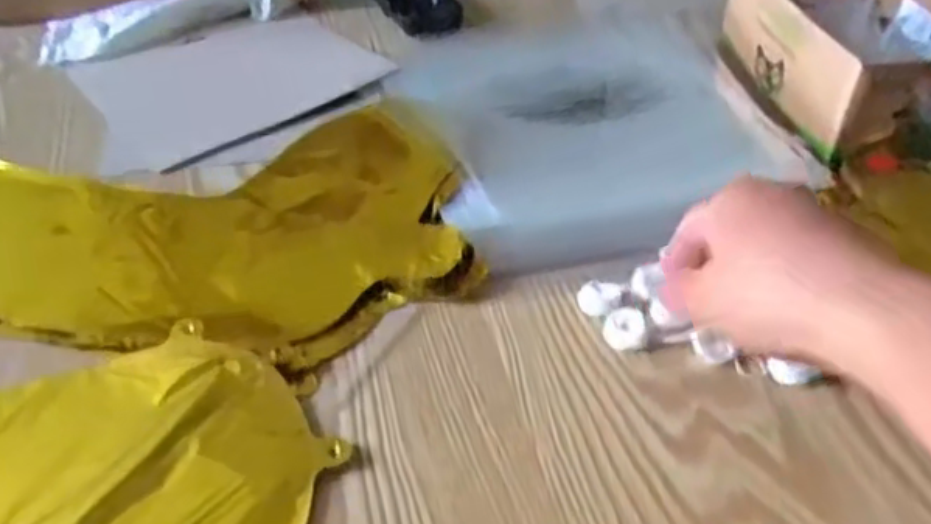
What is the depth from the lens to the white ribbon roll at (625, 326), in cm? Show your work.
Edges: (601, 329), (649, 329)
Physical size across the view ≈ 2.4 cm
Apparent size = 649 - 601 = 48 px
Focal length ≈ 930 px
Distance from the camera = focal length · physical size / apparent size = 930 · 2.4 / 48 = 46.5 cm
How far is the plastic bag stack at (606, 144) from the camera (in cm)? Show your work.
Edges: (443, 219), (808, 152)
Physical size across the view ≈ 25.1 cm
Apparent size = √((808 - 443)² + (219 - 152)²) = 371 px
Distance from the camera = focal length · physical size / apparent size = 930 · 25.1 / 371 = 62.9 cm
